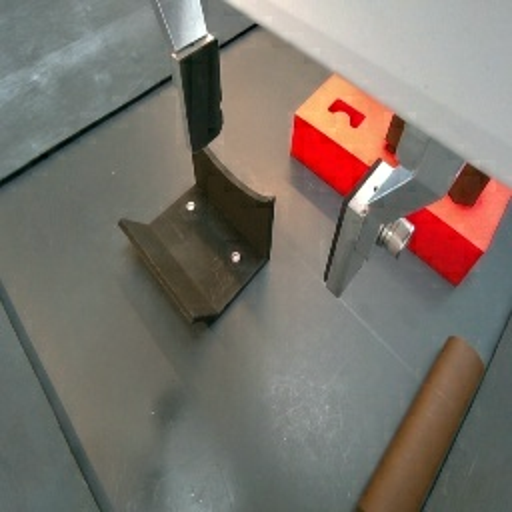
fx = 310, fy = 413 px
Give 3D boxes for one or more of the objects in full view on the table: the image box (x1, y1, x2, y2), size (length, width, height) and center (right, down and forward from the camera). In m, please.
- black plastic bracket: [120, 150, 274, 322], [0.119, 0.106, 0.061], [-0.062, -0.017, 0.322] m

